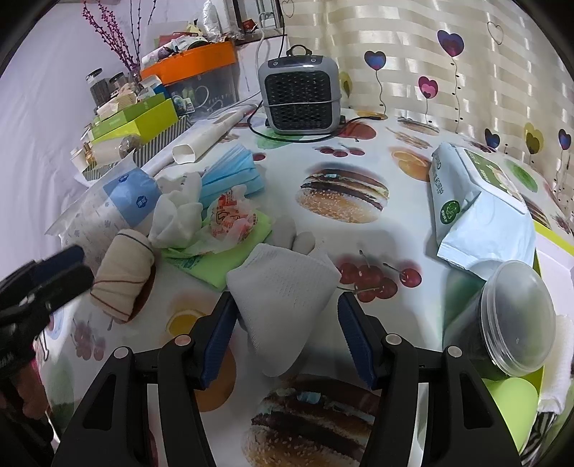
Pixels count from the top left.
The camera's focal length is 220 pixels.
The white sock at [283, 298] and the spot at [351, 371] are 6.7 cm apart.
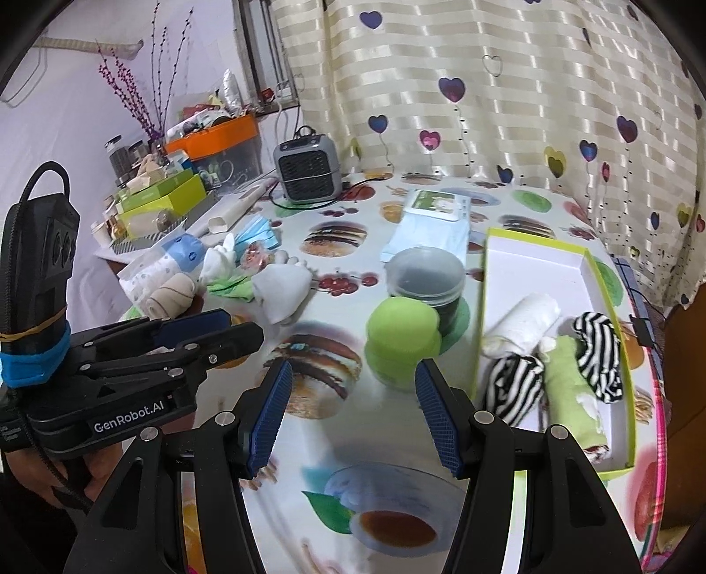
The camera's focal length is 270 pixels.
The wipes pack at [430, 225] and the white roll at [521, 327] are 14.3 cm apart.
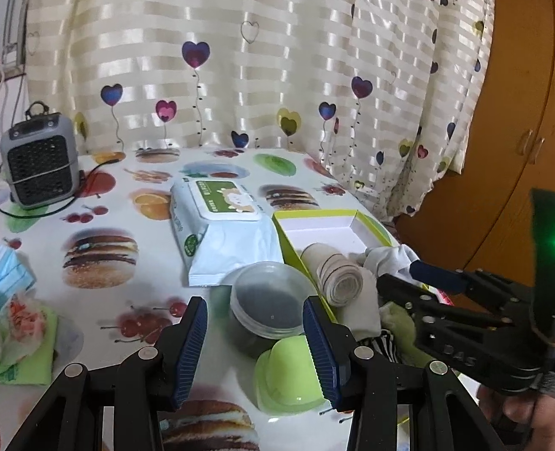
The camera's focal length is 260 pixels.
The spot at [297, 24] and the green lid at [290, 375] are 63.9 cm apart.
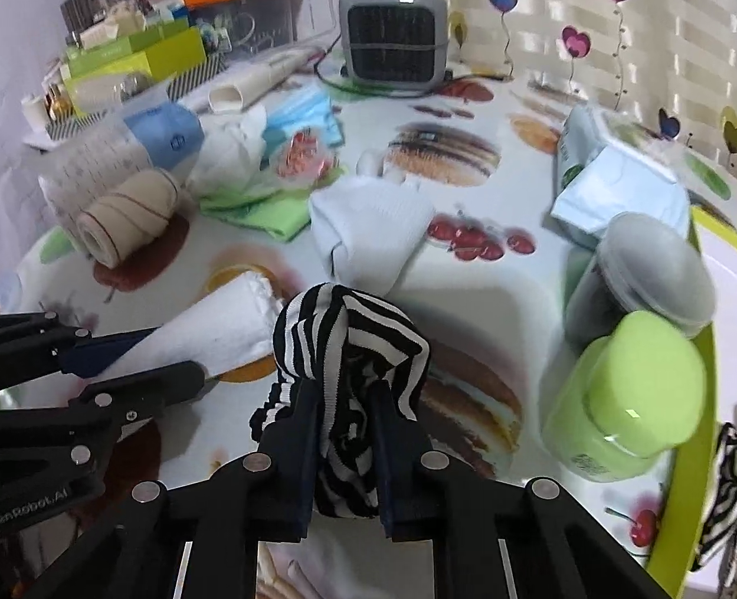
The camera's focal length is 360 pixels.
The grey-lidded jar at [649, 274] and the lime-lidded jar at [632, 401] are 6.5 cm apart.
